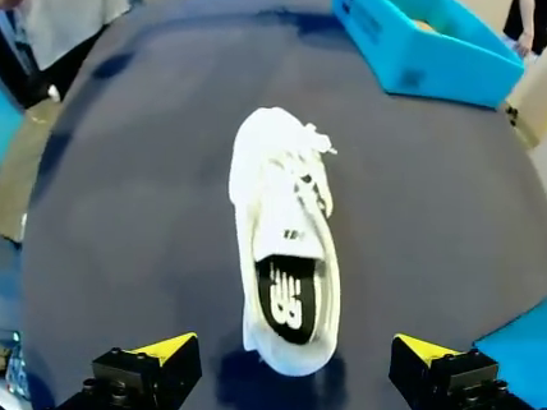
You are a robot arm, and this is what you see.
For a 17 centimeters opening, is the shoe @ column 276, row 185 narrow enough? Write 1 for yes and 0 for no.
1
